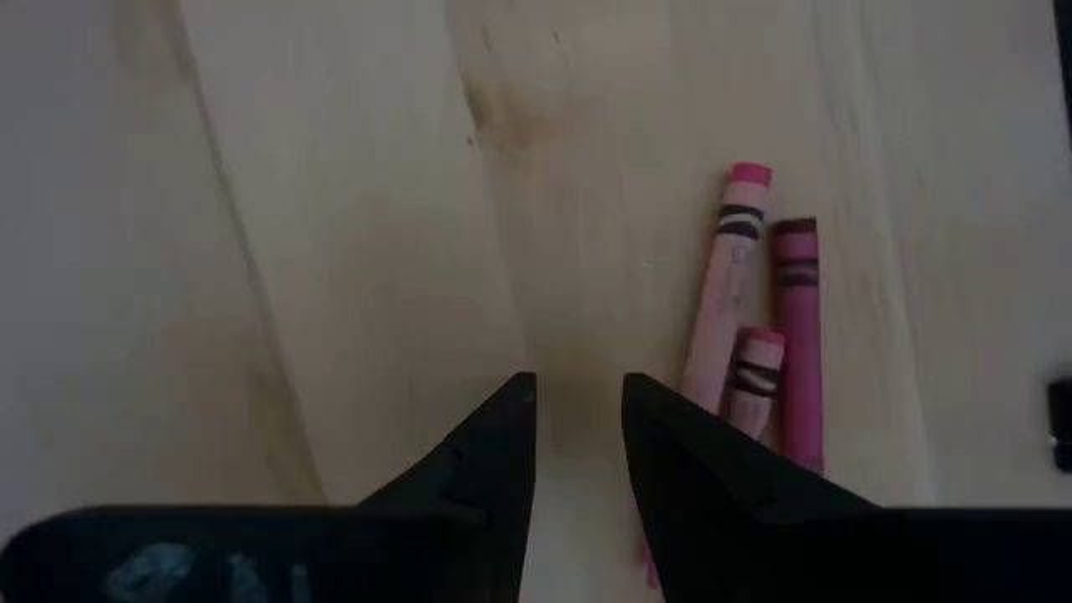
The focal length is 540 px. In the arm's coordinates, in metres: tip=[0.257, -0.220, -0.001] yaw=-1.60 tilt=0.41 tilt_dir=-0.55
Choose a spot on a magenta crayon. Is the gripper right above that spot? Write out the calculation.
Magenta crayon: at (761, 345)
Spot straight below the gripper: (581, 396)
Gap right in the image ≈ 0.039 m
Gap up in the image ≈ 0.010 m
Image right, in the arm's axes = (cos(yaw), sin(yaw)) = (cos(-1.60), sin(-1.60)) = (-0.029, -1.000)
Image up, in the arm's axes = (-sin(yaw), cos(yaw)) = (1.000, -0.029)
Move = gap right × image right + gap up × image up = 0.039 × (-0.029, -1.000) + 0.010 × (1.000, -0.029) = (0.009, -0.039) m
Target = tip + move = (0.257, -0.220) + (0.009, -0.039) = (0.266, -0.259) m
Distance to move = √(0.009² + (-0.039)²) = 0.040 m
Lined up (within 0.02 m)? 0.040 ≥ 0.02, so no
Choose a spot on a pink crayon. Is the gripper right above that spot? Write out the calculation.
Pink crayon: at (749, 175)
Spot straight below the gripper: (581, 396)
Gap right in the image ≈ 0.036 m
Gap up in the image ≈ 0.047 m
Image right, in the arm's axes = (cos(yaw), sin(yaw)) = (cos(-1.60), sin(-1.60)) = (-0.029, -1.000)
Image up, in the arm's axes = (-sin(yaw), cos(yaw)) = (1.000, -0.029)
Move = gap right × image right + gap up × image up = 0.036 × (-0.029, -1.000) + 0.047 × (1.000, -0.029) = (0.046, -0.037) m
Target = tip + move = (0.257, -0.220) + (0.046, -0.037) = (0.303, -0.257) m
Distance to move = √(0.046² + (-0.037)²) = 0.059 m
Lined up (within 0.02 m)? 0.059 ≥ 0.02, so no
